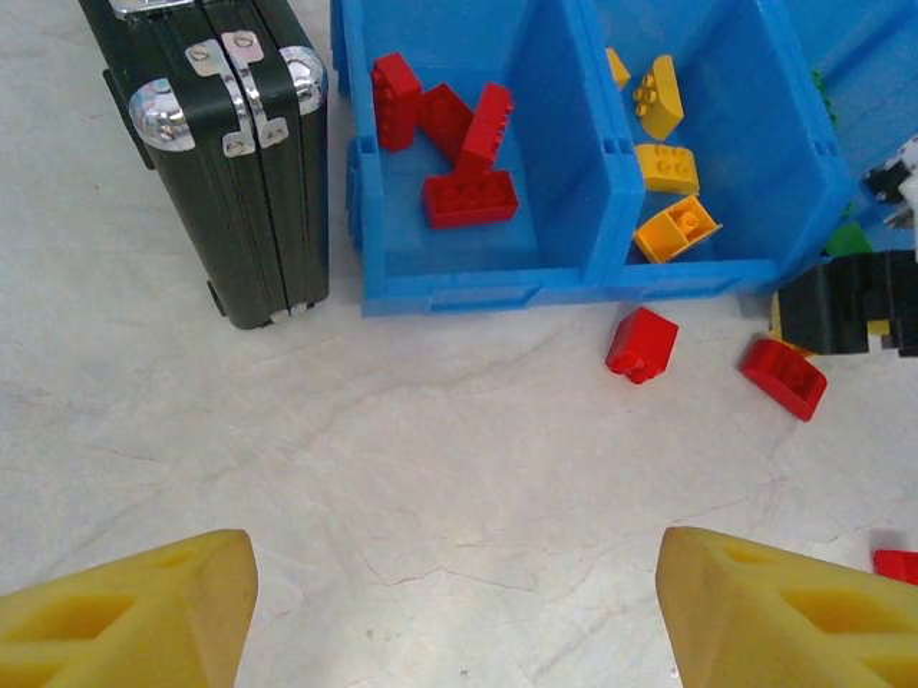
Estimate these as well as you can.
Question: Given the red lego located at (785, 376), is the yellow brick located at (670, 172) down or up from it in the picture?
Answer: up

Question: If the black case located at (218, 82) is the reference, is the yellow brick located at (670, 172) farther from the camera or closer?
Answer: farther

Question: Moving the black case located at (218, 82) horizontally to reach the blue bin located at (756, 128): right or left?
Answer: right

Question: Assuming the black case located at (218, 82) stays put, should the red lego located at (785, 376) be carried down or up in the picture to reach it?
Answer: up

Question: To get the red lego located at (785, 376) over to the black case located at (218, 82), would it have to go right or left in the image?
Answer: left

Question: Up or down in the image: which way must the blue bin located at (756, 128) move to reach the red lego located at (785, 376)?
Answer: down

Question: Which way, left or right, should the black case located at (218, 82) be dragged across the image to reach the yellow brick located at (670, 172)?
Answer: right

